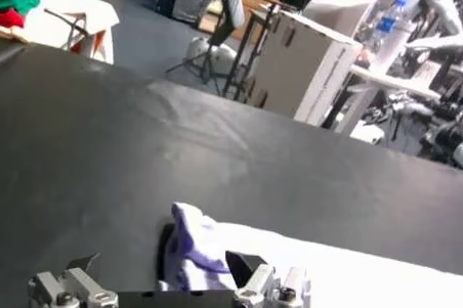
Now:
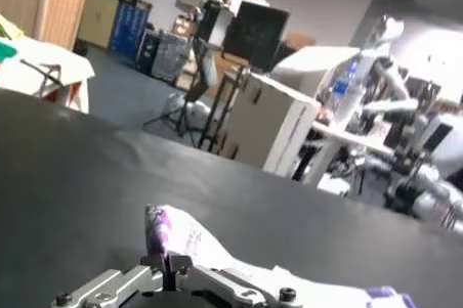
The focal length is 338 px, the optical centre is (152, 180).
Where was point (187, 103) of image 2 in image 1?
[212, 47]
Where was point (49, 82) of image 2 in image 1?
[76, 32]
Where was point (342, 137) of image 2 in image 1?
[382, 80]
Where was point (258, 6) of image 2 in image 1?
out of view
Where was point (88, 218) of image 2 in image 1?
[132, 177]
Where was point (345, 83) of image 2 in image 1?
[392, 18]
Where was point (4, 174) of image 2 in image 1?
[47, 134]
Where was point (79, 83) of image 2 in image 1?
[103, 31]
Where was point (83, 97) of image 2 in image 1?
[107, 46]
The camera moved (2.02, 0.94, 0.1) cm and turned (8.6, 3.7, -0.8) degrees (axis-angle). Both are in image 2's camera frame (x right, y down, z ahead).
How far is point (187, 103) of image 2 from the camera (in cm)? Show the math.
In image 1: (212, 47)
Lens distortion: small
Without the rotation = (212, 47) rotated by (-8.6, -3.7, 0.8) degrees = (189, 104)
Disparity in x = 189 − 187 = 2 px, too small to triangulate
Estimated depth ≈ 386.0 cm
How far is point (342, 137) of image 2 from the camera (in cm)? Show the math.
In image 1: (382, 80)
Lens distortion: small
Without the rotation = (382, 80) rotated by (-8.6, -3.7, 0.8) degrees = (346, 139)
Disparity in x = 346 − 342 = 4 px, too small to triangulate
Estimated depth ≈ 137.5 cm
